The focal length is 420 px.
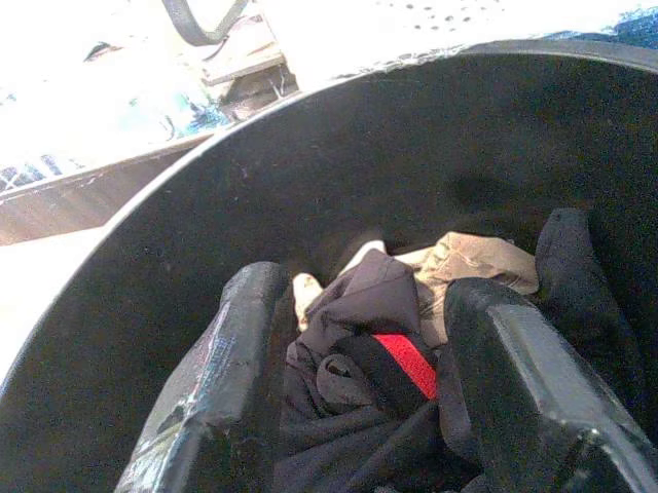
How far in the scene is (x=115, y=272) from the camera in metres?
0.223

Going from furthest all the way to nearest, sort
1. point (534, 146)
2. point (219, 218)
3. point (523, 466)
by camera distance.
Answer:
point (219, 218)
point (534, 146)
point (523, 466)

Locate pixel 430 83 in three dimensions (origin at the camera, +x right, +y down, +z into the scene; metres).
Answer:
(0.052, -0.086, 0.221)

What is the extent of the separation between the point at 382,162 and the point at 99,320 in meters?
0.187

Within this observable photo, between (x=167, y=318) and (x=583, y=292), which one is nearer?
(x=583, y=292)

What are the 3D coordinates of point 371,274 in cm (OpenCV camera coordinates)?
(2.5, 2.0, 27.3)

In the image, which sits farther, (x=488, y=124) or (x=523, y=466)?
(x=488, y=124)

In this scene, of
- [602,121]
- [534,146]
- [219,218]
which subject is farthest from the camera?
[219,218]

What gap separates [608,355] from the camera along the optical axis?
203mm

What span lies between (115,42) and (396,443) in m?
0.770

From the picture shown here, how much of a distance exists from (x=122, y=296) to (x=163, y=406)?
0.190m

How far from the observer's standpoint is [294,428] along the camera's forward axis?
0.195 meters

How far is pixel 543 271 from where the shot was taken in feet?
0.688

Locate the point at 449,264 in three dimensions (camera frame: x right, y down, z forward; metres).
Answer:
(0.078, 0.013, 0.280)

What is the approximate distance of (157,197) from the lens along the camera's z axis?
0.769 feet

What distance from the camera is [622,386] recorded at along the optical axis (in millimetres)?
196

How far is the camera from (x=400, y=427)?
0.186m

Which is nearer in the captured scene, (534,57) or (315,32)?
(534,57)

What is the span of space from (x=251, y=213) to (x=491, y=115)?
157mm

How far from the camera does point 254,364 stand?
6.3cm

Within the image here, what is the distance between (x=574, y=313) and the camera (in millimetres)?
203

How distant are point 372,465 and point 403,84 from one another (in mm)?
190

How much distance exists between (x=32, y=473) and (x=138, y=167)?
1.196 ft
